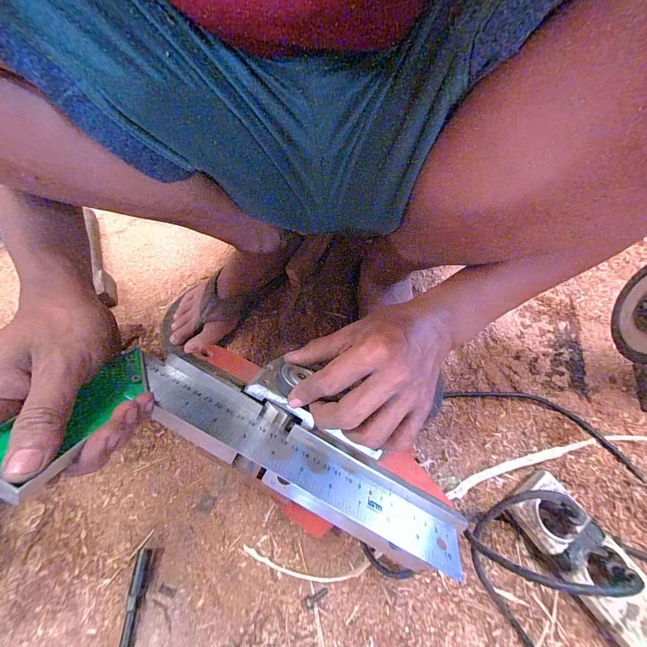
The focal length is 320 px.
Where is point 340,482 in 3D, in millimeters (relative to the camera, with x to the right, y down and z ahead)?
(14, 127, 258)

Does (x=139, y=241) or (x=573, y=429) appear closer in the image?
(x=573, y=429)

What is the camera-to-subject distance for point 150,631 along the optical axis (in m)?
0.307

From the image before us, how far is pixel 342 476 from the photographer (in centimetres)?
26.3

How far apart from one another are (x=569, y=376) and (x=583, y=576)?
9.65 inches

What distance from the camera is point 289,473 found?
244mm

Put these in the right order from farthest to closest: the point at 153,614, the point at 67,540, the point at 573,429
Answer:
the point at 573,429 > the point at 67,540 > the point at 153,614

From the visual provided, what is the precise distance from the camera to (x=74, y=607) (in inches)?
13.01

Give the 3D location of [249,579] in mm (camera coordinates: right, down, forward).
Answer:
(-77, 267, 335)

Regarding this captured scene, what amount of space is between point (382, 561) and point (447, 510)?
113 mm

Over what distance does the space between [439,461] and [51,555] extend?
0.453 meters

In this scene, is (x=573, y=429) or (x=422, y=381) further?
(x=573, y=429)

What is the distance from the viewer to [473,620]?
0.320 m

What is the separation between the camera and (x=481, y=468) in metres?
0.393

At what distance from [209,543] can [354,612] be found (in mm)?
165

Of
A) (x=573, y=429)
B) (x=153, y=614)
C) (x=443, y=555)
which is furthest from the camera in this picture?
(x=573, y=429)

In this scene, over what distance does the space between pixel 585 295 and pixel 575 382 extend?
0.538 ft

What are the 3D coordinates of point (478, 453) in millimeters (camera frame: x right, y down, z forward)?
(194, 162, 402)

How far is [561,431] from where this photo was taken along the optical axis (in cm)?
40.6

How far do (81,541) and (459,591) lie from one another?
1.354 ft

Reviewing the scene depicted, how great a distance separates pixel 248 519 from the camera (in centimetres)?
36.0

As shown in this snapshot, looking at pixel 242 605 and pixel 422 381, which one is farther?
pixel 242 605

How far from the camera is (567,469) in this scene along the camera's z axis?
0.386 m
